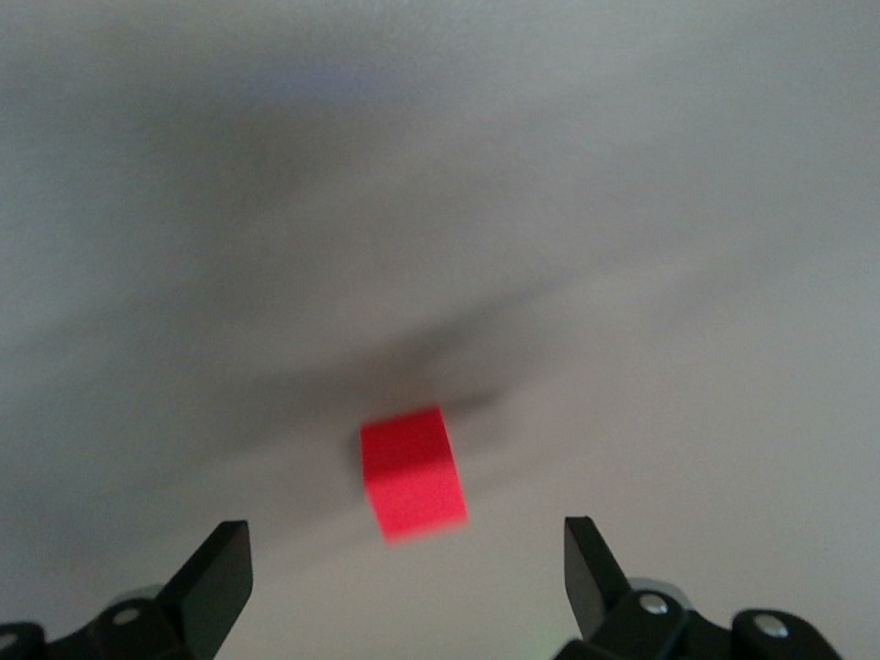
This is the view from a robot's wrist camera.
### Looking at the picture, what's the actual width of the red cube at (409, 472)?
3.6 centimetres

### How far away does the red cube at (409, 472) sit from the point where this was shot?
The camera is 20.4 centimetres from the red cube at (409, 472).

